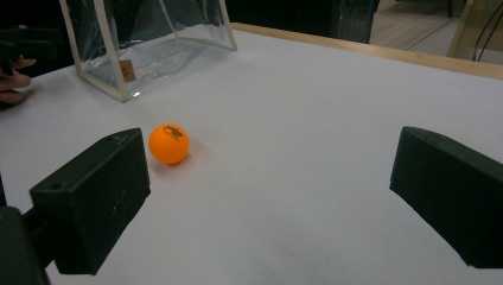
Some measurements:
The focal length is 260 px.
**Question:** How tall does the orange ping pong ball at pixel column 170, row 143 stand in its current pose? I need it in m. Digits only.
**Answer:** 0.039

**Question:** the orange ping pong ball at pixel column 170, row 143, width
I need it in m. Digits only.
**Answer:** 0.038

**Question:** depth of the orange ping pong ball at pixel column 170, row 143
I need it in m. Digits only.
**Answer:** 0.245

